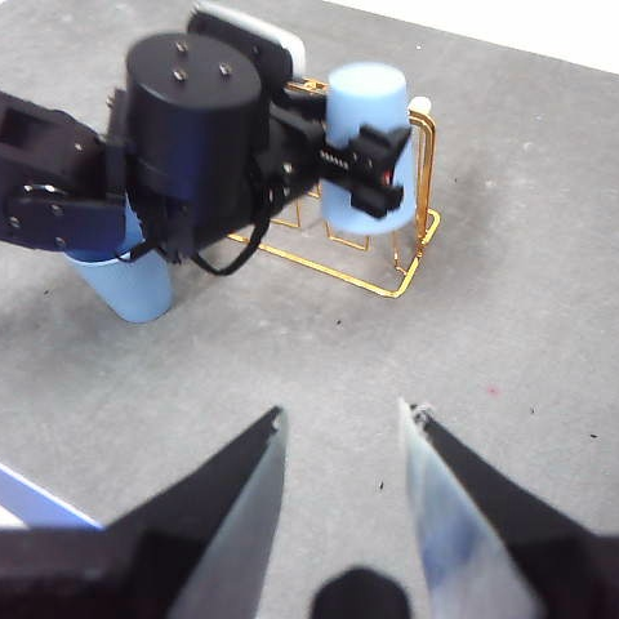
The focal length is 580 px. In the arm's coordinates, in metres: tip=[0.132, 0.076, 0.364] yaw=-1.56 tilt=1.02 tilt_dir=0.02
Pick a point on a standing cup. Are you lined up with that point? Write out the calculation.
Standing cup: pixel (138, 288)
Where the gripper would land if lowered straight down: below the image
Error right in the image ≈ -0.190 m
Error up in the image ≈ 0.274 m
Image right, in the arm's axes = (cos(yaw), sin(yaw)) = (cos(-1.56), sin(-1.56)) = (0.011, -1.000)
Image up, in the arm's axes = (-sin(yaw), cos(yaw)) = (1.000, 0.011)
Move = error right · image right + error up · image up = -0.190 · (0.011, -1.000) + 0.274 · (1.000, 0.011) = (0.272, 0.193) m
Goal = tip + move = (0.132, 0.076) + (0.272, 0.193) = (0.404, 0.269) m
Length of the move = √(0.272² + 0.193²) = 0.334 m
Lined up (within 0.02 m)? 0.334 ≥ 0.02, so no
